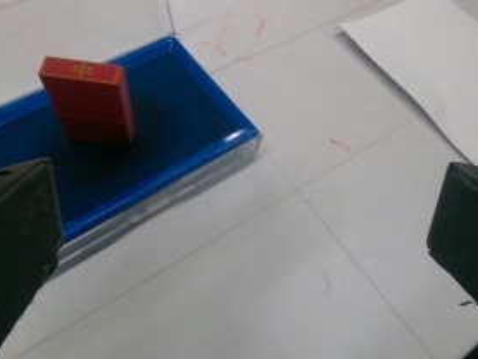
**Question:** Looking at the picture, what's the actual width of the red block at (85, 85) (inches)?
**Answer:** Approx. 1.3 in.

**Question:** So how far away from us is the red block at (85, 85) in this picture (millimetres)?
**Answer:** Approx. 152 mm.

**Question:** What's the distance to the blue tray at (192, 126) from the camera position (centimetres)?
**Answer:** Approx. 19.4 cm.

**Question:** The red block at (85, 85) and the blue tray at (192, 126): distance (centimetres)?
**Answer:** Approx. 5.9 cm.

